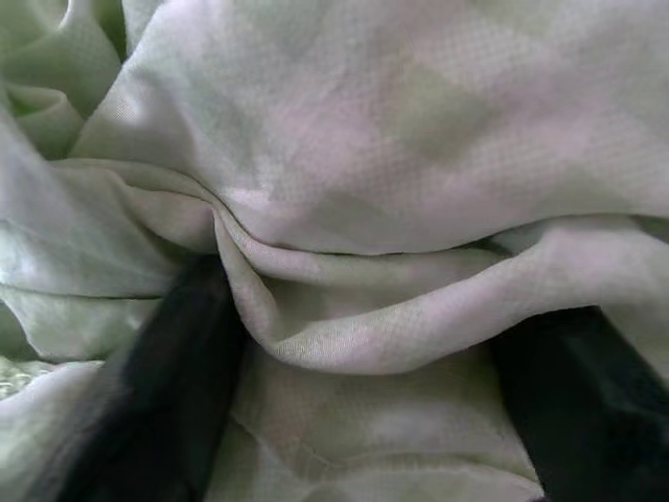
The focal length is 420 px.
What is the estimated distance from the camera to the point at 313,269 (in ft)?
0.250

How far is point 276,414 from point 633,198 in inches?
2.76

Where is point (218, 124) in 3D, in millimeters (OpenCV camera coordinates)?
(-19, -20, 68)

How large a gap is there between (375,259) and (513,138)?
0.102 ft

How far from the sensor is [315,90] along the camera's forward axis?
60 mm

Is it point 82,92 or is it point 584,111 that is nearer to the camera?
point 584,111

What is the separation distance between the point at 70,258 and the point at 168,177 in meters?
0.022

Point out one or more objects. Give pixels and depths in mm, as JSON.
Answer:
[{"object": "cloth", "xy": [345, 200], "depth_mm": 66}]

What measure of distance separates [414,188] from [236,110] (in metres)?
0.030

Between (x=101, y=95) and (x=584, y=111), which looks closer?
(x=584, y=111)

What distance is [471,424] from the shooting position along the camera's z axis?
82mm

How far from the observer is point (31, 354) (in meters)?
0.085

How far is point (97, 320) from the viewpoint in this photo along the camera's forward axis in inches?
3.12

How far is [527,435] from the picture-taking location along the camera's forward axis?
76 millimetres

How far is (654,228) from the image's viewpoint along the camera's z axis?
6.3 cm

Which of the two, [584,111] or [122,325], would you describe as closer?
[584,111]

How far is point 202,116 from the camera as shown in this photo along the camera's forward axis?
69 mm

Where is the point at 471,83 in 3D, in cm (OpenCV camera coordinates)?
(1.8, -2.2, 5.7)
